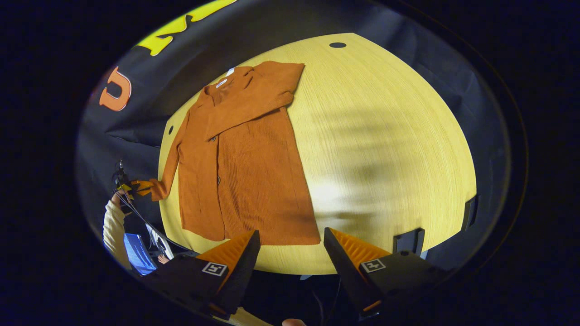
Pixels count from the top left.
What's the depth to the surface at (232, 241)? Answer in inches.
4.2 in

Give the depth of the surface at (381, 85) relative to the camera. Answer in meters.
0.222 m

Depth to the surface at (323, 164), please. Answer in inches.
9.6 in

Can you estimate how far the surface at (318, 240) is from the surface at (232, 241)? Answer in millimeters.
160 mm

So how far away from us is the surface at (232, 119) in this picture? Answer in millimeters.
324 mm

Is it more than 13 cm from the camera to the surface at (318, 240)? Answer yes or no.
yes

